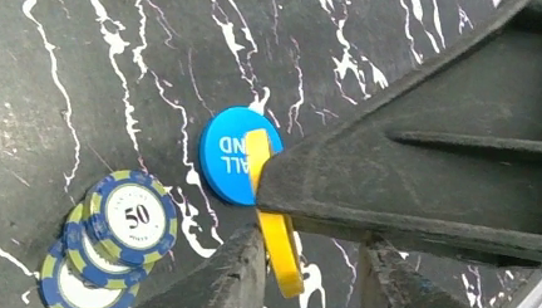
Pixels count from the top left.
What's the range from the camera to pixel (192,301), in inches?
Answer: 3.6 inches
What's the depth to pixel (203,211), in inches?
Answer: 10.3 inches
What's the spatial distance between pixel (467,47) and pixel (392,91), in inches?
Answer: 0.8 inches
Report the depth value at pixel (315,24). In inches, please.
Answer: 13.3 inches
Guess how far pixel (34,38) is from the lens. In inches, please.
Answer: 8.8 inches
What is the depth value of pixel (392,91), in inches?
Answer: 5.2 inches
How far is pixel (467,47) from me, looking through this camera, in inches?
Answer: 5.1 inches
